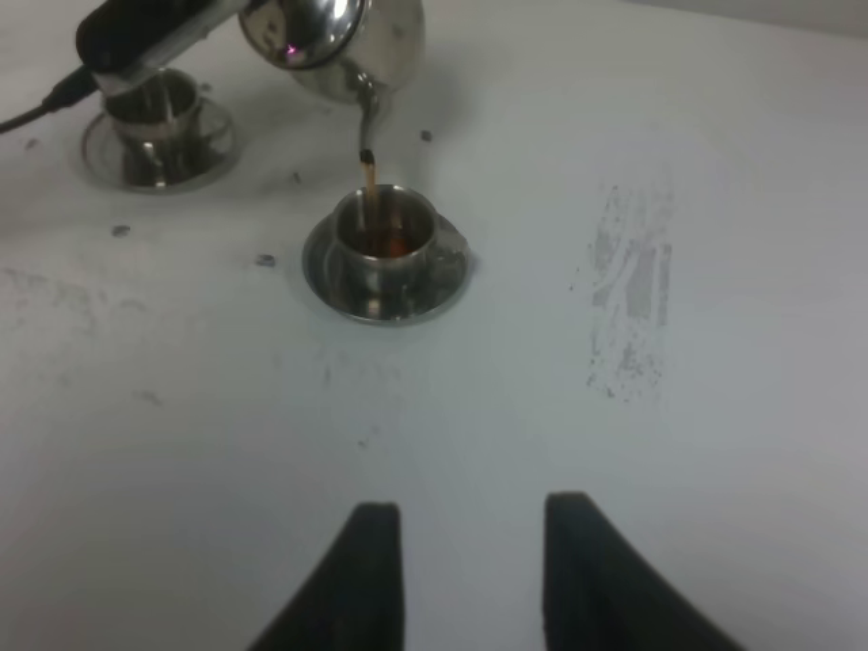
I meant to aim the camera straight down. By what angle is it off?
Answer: 39 degrees
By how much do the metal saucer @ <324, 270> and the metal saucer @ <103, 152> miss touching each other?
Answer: 3.3 in
